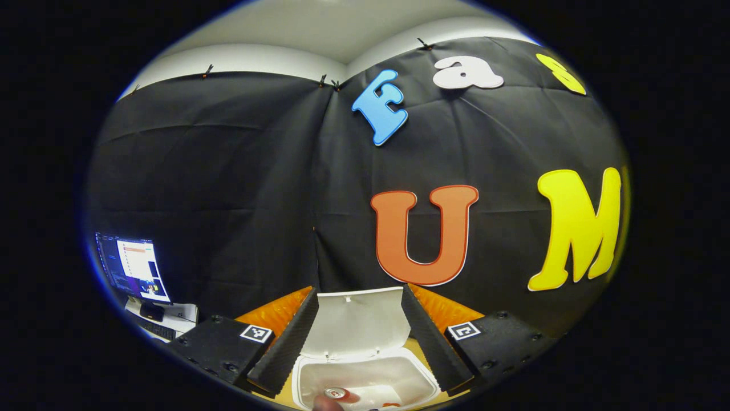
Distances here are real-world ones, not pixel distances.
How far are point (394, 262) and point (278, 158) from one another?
0.600 meters

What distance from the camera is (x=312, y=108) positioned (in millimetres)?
701

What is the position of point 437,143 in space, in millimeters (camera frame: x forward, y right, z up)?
(431, 195, 200)

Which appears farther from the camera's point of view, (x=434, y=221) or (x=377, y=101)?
(x=377, y=101)

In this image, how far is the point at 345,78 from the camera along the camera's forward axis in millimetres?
745

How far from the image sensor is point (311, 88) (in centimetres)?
69.2

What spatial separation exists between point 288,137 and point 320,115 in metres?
0.203

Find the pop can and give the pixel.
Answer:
(335, 393)

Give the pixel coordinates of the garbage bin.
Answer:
(365, 380)

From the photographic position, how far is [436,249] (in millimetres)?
408

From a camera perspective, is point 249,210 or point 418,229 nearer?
point 418,229

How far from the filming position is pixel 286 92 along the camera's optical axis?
0.618 m

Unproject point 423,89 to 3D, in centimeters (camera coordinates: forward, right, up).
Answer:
(44.7, 19.2, 44.3)

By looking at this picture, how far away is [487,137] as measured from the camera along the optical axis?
331 mm

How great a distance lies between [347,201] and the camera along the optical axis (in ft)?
2.045

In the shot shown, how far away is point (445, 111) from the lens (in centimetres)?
40.7

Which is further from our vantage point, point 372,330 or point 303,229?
point 303,229

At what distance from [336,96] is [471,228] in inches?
34.54

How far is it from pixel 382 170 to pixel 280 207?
0.408 meters

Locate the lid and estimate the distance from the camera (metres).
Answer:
(359, 322), 0.203 metres
